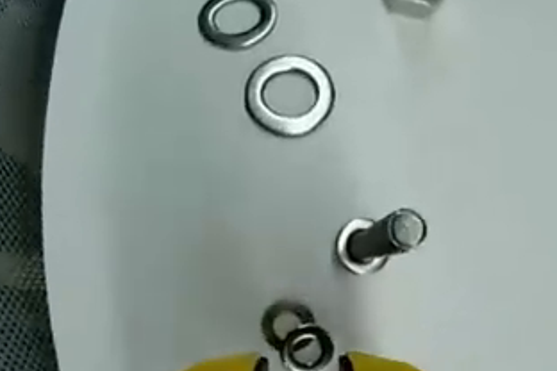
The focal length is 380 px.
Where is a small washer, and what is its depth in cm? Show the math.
Location: (288, 127)
Opposite edges: (245, 96), (334, 96)
Apparent size = 334 - 245 = 89 px
Physical size ≈ 3.6 cm
Distance = focal length · physical size / apparent size = 380 · 3.6 / 89 = 15.4 cm
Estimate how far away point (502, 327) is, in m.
0.130
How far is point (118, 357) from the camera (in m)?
0.129
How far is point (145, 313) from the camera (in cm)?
13.3
